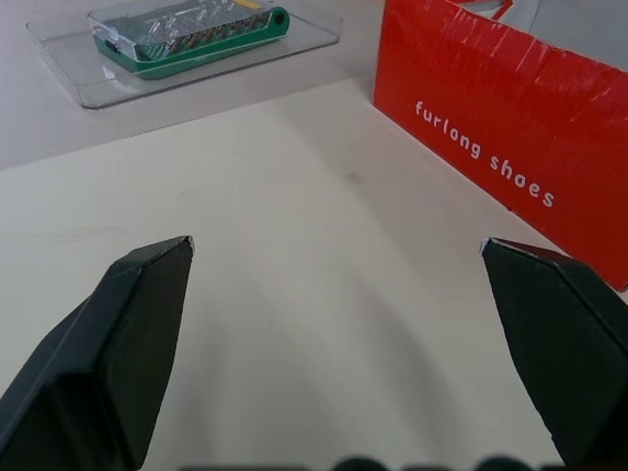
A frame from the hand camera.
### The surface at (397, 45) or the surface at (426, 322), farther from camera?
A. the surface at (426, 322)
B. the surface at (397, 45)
B.

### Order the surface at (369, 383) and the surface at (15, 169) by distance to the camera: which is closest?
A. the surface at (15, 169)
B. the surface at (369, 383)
B.

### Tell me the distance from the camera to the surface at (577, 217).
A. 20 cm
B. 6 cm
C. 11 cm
A.

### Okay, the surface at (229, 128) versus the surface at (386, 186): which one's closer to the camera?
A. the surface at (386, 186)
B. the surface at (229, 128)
A.

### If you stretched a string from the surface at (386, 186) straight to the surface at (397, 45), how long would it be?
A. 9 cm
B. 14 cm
A.

